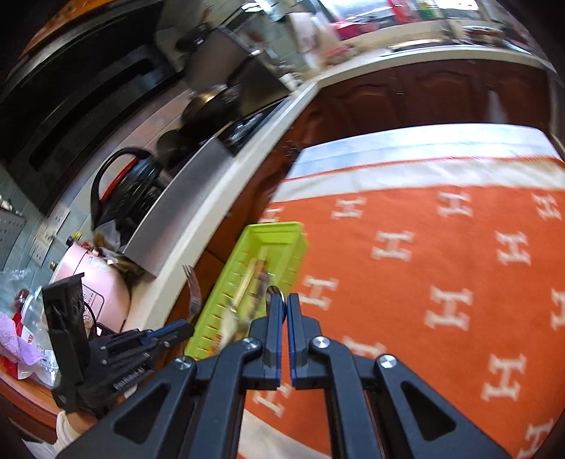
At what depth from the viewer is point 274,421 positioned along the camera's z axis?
197mm

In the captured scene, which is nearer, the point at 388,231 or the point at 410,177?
the point at 388,231

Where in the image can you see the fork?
(192, 290)

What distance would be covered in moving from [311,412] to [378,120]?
1003 mm

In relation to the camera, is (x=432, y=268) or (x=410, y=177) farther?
(x=410, y=177)

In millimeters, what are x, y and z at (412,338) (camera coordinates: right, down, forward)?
(135, 99, 179)

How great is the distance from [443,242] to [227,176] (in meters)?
0.453

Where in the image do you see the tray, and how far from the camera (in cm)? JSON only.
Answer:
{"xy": [283, 233], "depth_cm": 35.5}

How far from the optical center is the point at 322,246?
0.325 meters

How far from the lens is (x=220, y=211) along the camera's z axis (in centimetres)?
44.1

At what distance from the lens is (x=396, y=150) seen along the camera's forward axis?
1.182 ft

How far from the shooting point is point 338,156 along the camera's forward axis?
1.488 feet

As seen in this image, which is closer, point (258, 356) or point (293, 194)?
point (258, 356)

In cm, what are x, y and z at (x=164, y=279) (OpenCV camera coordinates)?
(-22.4, 6.8, 35.9)

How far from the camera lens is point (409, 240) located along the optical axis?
246 millimetres

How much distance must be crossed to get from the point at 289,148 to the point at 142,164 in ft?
1.441

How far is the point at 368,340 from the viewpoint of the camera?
0.682 ft

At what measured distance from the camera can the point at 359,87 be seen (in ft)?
2.198

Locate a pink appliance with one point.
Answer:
(95, 282)

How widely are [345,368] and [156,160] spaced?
0.651m
